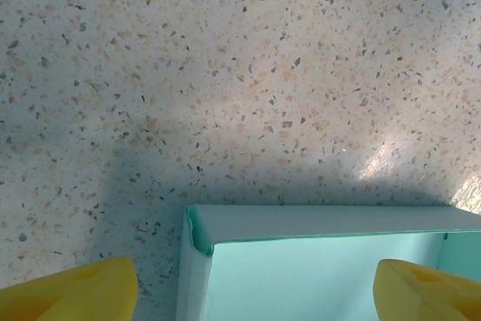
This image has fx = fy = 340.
How far are the pincers' tips from the paper box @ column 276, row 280?
[1] 5 inches
[2] 3 inches
[3] 7 inches
[4] 2 inches
[2] 3 inches
